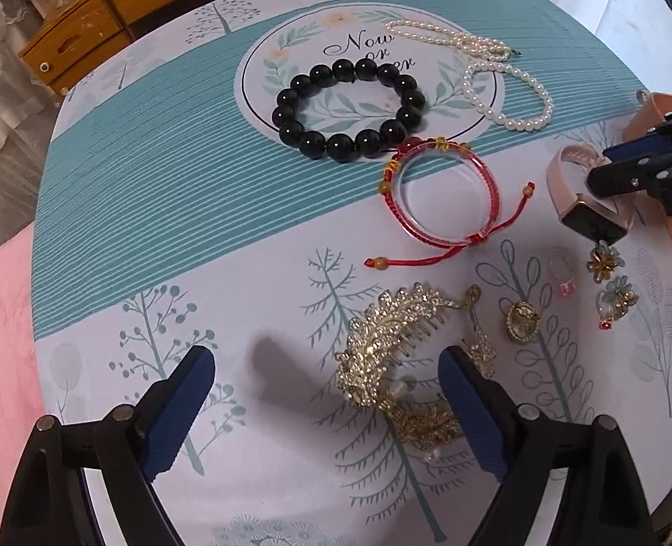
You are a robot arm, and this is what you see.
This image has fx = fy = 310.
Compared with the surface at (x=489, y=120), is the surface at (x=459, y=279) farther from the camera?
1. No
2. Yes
1
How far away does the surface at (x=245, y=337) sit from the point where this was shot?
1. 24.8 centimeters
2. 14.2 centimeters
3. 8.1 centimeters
2
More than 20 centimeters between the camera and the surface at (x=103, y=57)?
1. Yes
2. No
1
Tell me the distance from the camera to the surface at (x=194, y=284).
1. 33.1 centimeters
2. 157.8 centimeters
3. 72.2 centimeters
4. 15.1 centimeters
4
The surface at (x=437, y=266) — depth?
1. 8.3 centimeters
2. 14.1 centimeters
2
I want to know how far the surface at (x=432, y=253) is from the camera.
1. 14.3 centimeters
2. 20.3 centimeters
1
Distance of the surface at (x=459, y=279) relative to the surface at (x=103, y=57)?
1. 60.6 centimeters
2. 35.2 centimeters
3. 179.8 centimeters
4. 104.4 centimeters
4
